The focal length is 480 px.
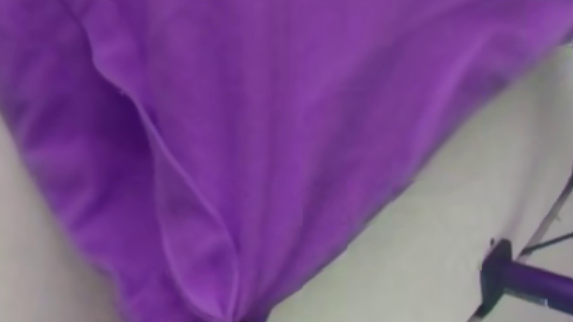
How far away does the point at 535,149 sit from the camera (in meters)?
0.405

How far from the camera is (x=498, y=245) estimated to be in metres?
0.370

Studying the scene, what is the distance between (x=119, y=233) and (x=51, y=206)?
28mm

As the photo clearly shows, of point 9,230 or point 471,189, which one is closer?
point 9,230

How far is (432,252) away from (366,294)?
0.065m

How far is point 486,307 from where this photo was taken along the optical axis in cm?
36.9

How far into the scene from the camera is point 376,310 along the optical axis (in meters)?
0.283

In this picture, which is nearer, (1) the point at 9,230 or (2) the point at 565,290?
(1) the point at 9,230

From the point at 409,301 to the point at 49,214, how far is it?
0.232 m

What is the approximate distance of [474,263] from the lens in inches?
13.85

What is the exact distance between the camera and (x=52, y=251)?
0.544 ft

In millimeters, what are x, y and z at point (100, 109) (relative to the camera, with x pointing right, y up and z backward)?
(-68, 20, -168)

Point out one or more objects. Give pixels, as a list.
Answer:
- shirt (315, 32)

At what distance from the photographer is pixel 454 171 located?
1.046ft

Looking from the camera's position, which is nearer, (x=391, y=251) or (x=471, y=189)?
(x=391, y=251)

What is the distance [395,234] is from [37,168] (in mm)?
206

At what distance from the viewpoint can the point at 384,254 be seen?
28.1cm

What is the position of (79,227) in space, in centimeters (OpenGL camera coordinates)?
(-7.6, -2.4, -16.4)
